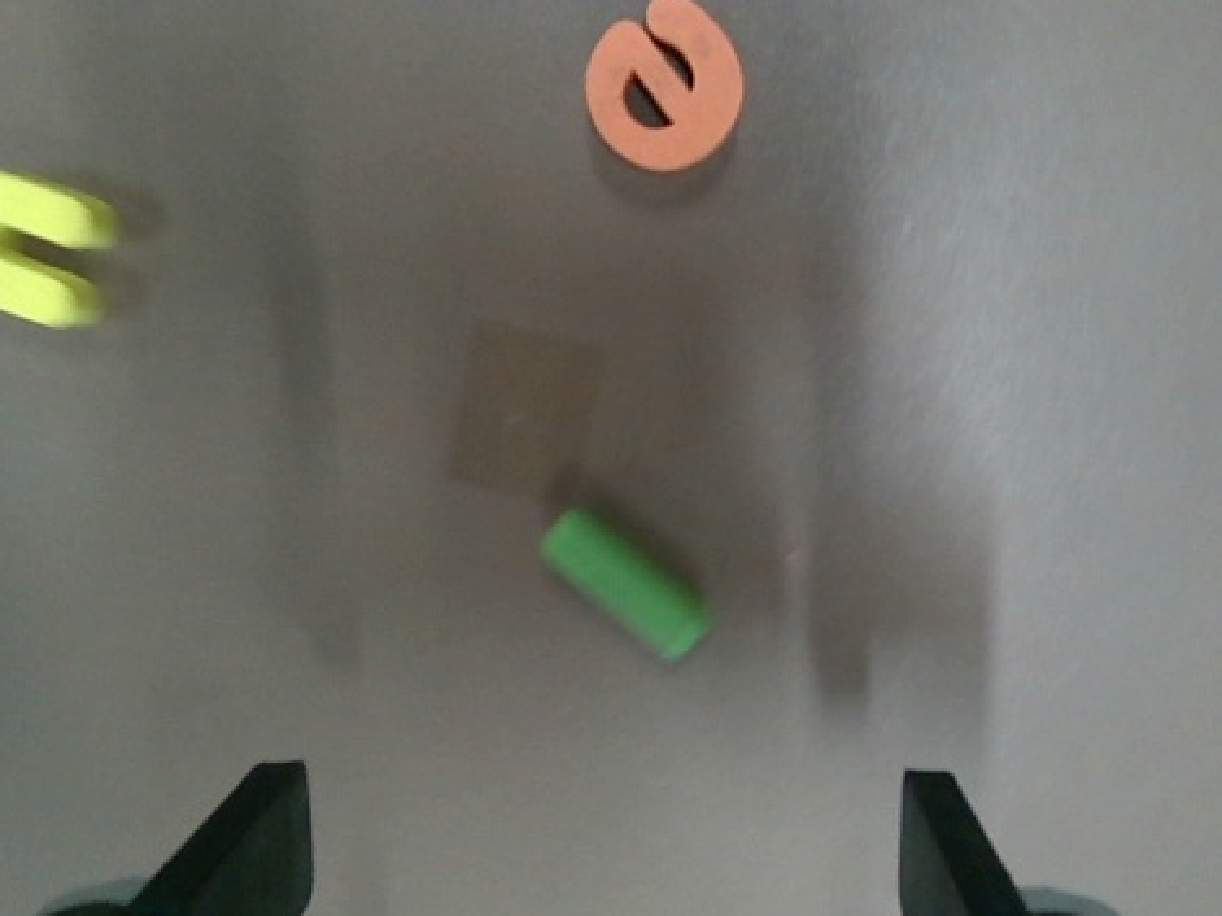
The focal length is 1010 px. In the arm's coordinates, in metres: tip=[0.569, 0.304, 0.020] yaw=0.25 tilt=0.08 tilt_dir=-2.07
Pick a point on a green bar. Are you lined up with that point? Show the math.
Green bar: at (665, 616)
Going straight down, the gripper lands at: (629, 720)
Gap right in the picture ≈ 0.008 m
Gap up in the picture ≈ 0.024 m
Picture right, in the arm's axes = (cos(yaw), sin(yaw)) = (cos(0.25), sin(0.25)) = (0.969, 0.247)
Picture up, in the arm's axes = (-sin(yaw), cos(yaw)) = (-0.247, 0.969)
Move = gap right * picture right + gap up * picture up = 0.008 * (0.969, 0.247) + 0.024 * (-0.247, 0.969) = (0.002, 0.025) m
New position = tip + move = (0.569, 0.304) + (0.002, 0.025) = (0.571, 0.329) m
Length of the move = sqrt(0.002^2 + 0.025^2) = 0.025 m
Lined up (within 0.02 m)? 0.025 >= 0.02, so no
